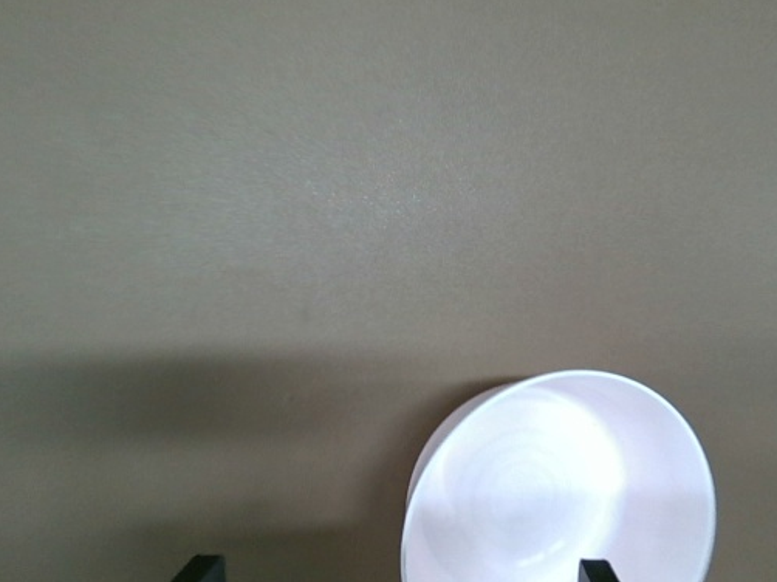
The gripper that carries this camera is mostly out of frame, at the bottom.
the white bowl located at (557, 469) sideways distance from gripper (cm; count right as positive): +5.8
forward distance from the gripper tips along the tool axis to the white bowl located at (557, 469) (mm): 80
